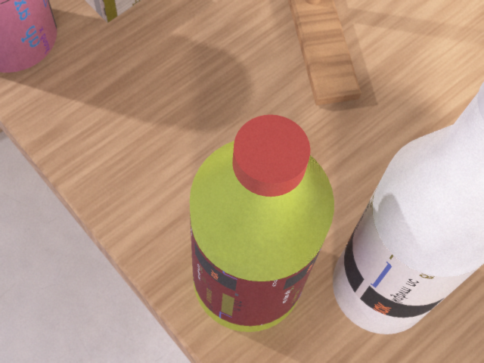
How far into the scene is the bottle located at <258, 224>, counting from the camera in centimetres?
30.5 cm

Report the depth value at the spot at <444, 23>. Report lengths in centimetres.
52.7 cm

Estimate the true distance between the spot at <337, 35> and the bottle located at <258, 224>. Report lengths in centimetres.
23.9 cm

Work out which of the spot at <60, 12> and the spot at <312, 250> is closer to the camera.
The spot at <312, 250>

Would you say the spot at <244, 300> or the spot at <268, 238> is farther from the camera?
The spot at <244, 300>

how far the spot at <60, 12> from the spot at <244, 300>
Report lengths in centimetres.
26.5 cm

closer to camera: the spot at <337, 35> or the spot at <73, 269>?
The spot at <337, 35>

